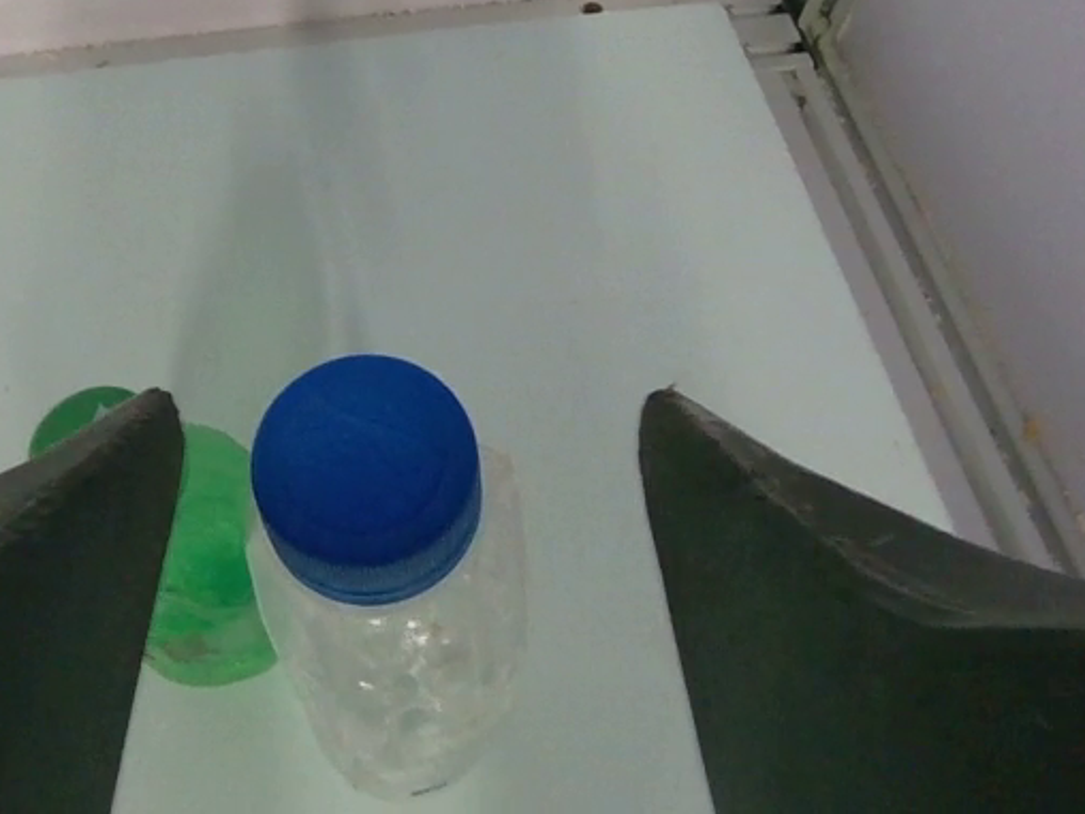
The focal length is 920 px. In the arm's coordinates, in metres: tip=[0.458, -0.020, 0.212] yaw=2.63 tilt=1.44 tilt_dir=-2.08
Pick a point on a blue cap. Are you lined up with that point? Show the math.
Blue cap: pixel (362, 441)
Going straight down, the gripper lands at: (424, 657)
Error right in the image: about -0.005 m
Error up in the image: about -0.015 m (measured parallel to the ground, though from here the point appears above the landing spot)
Image right, in the arm's axes = (cos(yaw), sin(yaw)) = (cos(2.63), sin(2.63)) = (-0.872, 0.490)
Image up, in the arm's axes = (-sin(yaw), cos(yaw)) = (-0.490, -0.872)
Move = error right * image right + error up * image up = -0.005 * (-0.872, 0.490) + (-0.015) * (-0.490, -0.872) = (0.012, 0.011) m
New position = tip + move = (0.458, -0.020) + (0.012, 0.011) = (0.470, -0.009) m
Length of the move = sqrt(0.012^2 + 0.011^2) = 0.016 m
Lined up (within 0.02 m)? 0.016 < 0.02, so yes
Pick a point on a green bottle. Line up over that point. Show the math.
Green bottle: pixel (206, 642)
Going straight down, the gripper lands at: (424, 657)
Error right in the image: about -0.058 m
Error up in the image: about -0.012 m
Image right, in the arm's axes = (cos(yaw), sin(yaw)) = (cos(2.63), sin(2.63)) = (-0.872, 0.490)
Image up, in the arm's axes = (-sin(yaw), cos(yaw)) = (-0.490, -0.872)
Move = error right * image right + error up * image up = -0.058 * (-0.872, 0.490) + (-0.012) * (-0.490, -0.872) = (0.056, -0.018) m
New position = tip + move = (0.458, -0.020) + (0.056, -0.018) = (0.514, -0.038) m
Length of the move = sqrt(0.056^2 + (-0.018)^2) = 0.059 m
Already lined up (within 0.02 m)? 0.059 >= 0.02, so no
